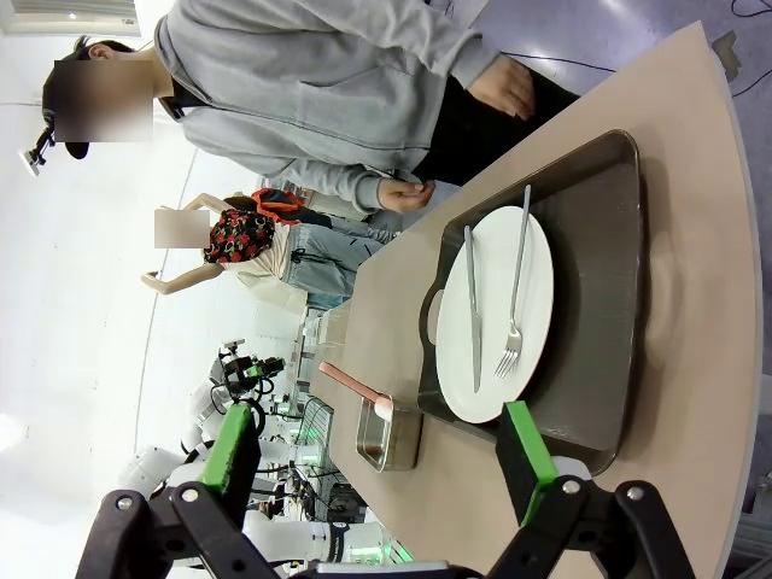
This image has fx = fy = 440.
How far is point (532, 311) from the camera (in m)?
0.425
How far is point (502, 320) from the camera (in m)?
0.483
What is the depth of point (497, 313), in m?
0.496
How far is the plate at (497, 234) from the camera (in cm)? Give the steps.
Real size ≈ 25.4 cm
Opposite edges: (475, 423), (514, 207)
Size in pixels = sqrt((514 - 475)^2 + (423 - 207)^2) = 219 px
Distance from the camera = focal length * real size / size in pixels = 440 * 25.4 / 219 = 51.0 cm
